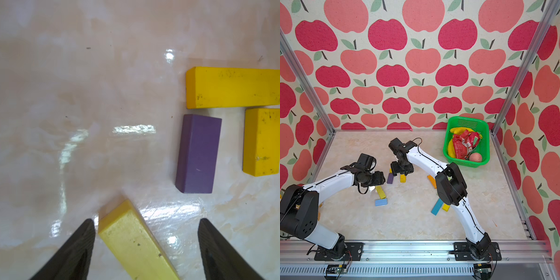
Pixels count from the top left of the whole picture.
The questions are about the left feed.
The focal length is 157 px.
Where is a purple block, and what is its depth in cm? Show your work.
Location: (198, 154)
Edges: (192, 193), (203, 116)
Span in the image = √((203 − 192)² + (193 − 116)²) = 78 px
Actual span ≈ 5.9 cm
Distance = focal length × actual span ÷ span in the image = 157 × 5.9 ÷ 78 = 11.9 cm
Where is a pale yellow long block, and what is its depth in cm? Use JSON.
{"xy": [137, 242], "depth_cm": 11.9}
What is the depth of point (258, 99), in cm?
13.7
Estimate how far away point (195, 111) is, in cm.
13.8
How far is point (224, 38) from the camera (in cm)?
13.9
